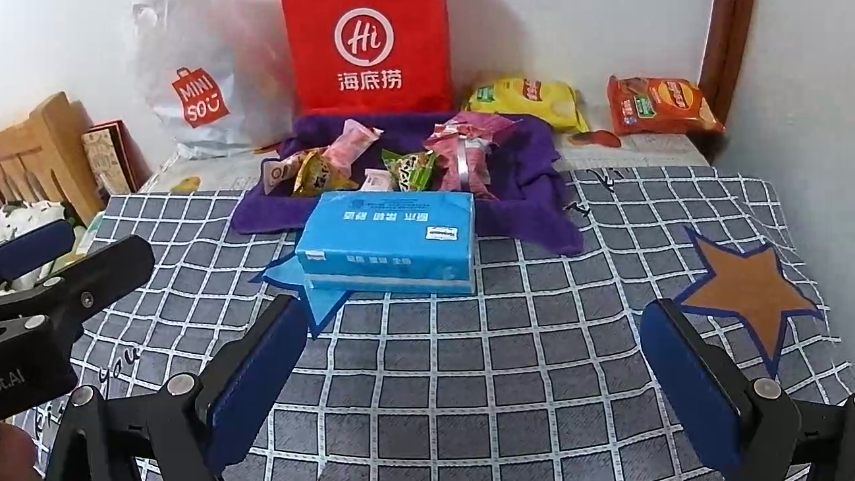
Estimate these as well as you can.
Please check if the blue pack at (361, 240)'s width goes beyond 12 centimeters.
no
